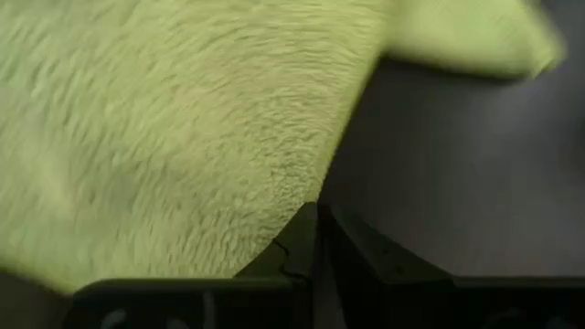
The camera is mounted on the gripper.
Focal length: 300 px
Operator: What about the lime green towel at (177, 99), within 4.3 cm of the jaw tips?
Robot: nope
